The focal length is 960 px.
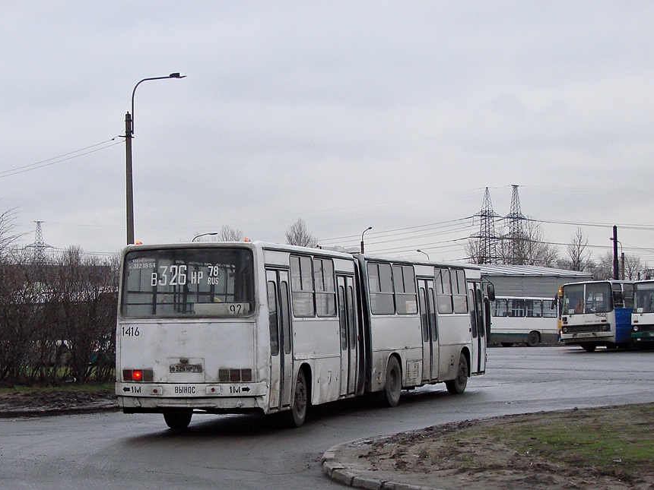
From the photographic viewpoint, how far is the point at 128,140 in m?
24.2

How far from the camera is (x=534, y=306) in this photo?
57.6 meters

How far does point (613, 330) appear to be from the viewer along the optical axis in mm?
43364

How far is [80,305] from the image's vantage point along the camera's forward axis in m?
22.8

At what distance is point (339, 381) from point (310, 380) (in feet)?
4.32

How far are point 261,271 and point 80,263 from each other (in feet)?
34.3

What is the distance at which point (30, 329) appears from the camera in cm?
2233

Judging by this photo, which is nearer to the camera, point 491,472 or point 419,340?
point 491,472

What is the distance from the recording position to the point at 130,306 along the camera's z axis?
14.7 m

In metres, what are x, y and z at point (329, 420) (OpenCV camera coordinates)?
(0.05, 3.10, 16.98)

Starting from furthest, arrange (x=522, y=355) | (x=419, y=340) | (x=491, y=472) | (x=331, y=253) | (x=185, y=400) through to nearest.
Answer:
1. (x=522, y=355)
2. (x=419, y=340)
3. (x=331, y=253)
4. (x=185, y=400)
5. (x=491, y=472)

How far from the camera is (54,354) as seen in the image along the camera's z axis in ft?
74.7

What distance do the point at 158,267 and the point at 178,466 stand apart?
12.9 feet

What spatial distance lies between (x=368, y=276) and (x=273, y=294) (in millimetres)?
4212

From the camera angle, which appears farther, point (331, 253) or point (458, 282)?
point (458, 282)

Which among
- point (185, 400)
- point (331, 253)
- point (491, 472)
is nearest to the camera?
point (491, 472)

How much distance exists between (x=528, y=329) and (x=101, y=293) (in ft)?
127

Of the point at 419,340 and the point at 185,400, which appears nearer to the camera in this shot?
the point at 185,400

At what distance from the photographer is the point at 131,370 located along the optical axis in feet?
47.2

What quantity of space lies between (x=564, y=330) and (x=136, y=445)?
33.7m

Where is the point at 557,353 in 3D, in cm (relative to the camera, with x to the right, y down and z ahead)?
(1015, 480, 4253)

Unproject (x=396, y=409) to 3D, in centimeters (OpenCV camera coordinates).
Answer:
(137, 325, 1895)

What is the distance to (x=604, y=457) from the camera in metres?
10.5
